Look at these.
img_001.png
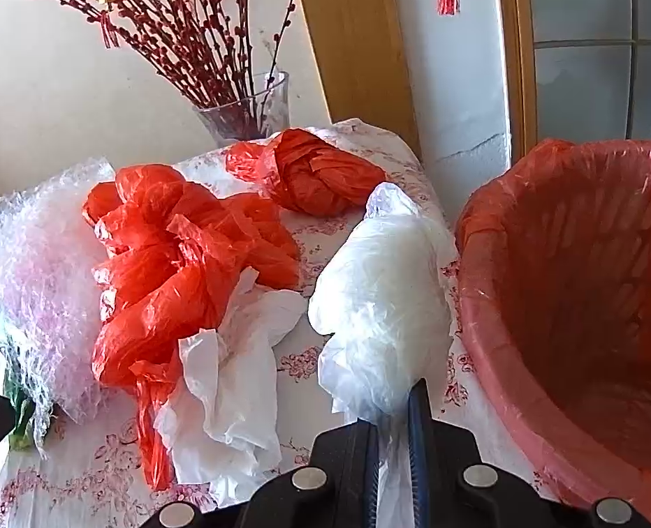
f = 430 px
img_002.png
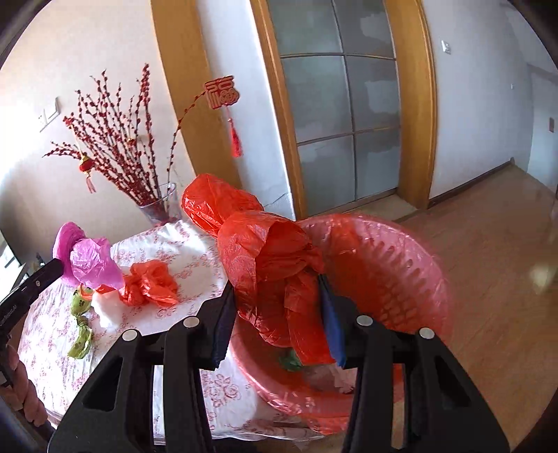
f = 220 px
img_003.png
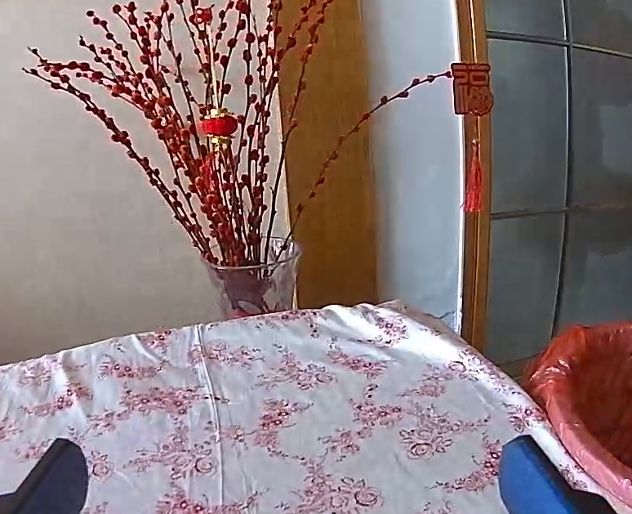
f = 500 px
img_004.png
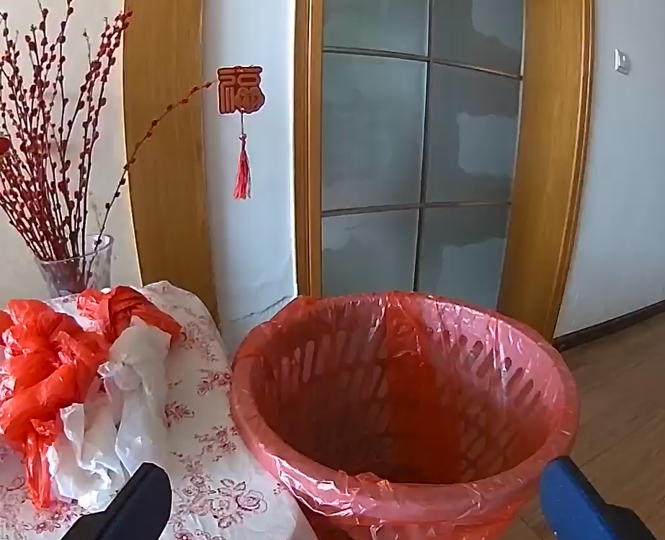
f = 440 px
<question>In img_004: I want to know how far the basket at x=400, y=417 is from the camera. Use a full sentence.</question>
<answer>The scene depth at the basket at x=400, y=417 is 498 millimetres.</answer>
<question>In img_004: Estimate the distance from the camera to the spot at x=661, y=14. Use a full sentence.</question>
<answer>From the look of it, the spot at x=661, y=14 is 1326 millimetres from the camera.</answer>
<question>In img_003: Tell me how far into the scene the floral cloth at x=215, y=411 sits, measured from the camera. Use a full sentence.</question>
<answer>The floral cloth at x=215, y=411 appears at a camera distance of 390 millimetres.</answer>
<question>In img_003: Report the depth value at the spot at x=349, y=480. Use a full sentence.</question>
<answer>Relative to the camera, the spot at x=349, y=480 sits at a depth of 308 millimetres.</answer>
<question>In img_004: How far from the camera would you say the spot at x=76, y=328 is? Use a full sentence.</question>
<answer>From the lens, the spot at x=76, y=328 is about 289 millimetres away.</answer>
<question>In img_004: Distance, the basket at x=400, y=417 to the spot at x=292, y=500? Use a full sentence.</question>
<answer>The actual distance between the basket at x=400, y=417 and the spot at x=292, y=500 is close to 281 millimetres.</answer>
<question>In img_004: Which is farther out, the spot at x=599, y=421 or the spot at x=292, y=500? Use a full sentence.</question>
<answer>Depth comparison of the spot at x=599, y=421 and the spot at x=292, y=500: the farther is the spot at x=599, y=421.</answer>
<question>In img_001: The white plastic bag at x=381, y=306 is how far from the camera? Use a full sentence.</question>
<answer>In camera coordinates, the white plastic bag at x=381, y=306 has a depth of 121 millimetres.</answer>
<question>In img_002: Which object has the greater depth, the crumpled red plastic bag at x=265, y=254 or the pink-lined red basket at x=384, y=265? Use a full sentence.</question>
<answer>Of the crumpled red plastic bag at x=265, y=254 and the pink-lined red basket at x=384, y=265, the one farther from the camera is the pink-lined red basket.</answer>
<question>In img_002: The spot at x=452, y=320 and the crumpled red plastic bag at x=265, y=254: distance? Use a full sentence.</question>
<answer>From the spot at x=452, y=320 to the crumpled red plastic bag at x=265, y=254 it is 220 millimetres.</answer>
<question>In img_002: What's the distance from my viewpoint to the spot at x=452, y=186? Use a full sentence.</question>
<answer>The photo places the spot at x=452, y=186 at a depth of 1353 millimetres.</answer>
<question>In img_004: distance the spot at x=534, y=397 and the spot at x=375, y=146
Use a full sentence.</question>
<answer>As the crow flies, the spot at x=534, y=397 to the spot at x=375, y=146 is 1145 millimetres.</answer>
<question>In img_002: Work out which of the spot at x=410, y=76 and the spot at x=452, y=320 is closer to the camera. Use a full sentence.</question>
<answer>Between the spot at x=410, y=76 and the spot at x=452, y=320, the one more in the foreground is the spot at x=452, y=320.</answer>
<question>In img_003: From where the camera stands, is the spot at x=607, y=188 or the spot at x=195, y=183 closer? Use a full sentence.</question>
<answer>The nearer to the camera, of the spot at x=607, y=188 and the spot at x=195, y=183, is the spot at x=195, y=183.</answer>
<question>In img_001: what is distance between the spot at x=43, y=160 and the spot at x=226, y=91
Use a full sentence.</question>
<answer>Going straight from the spot at x=43, y=160 to the spot at x=226, y=91 covers 628 millimetres.</answer>
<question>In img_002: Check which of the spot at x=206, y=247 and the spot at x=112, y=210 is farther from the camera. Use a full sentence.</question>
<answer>Between the spot at x=206, y=247 and the spot at x=112, y=210, the more distant from the lens is the spot at x=112, y=210.</answer>
